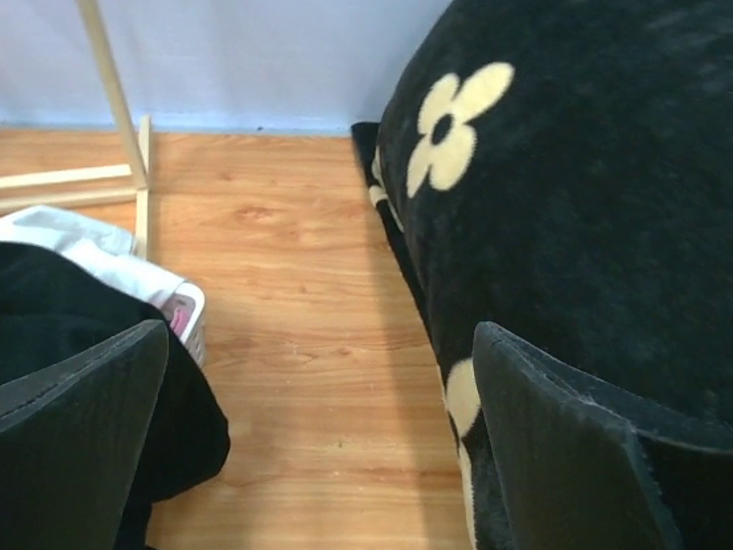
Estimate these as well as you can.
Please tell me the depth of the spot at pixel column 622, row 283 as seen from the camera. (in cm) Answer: roughly 22.9 centimetres
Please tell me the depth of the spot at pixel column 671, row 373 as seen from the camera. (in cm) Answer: roughly 20.3 centimetres
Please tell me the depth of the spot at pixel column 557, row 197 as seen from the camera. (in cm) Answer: roughly 27.3 centimetres
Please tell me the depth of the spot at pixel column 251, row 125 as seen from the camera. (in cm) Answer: roughly 70.2 centimetres
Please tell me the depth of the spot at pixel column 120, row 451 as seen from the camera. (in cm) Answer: roughly 11.7 centimetres
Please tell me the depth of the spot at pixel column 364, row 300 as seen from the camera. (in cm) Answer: roughly 52.4 centimetres
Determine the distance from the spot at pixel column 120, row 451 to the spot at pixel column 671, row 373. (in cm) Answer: roughly 19.4 centimetres
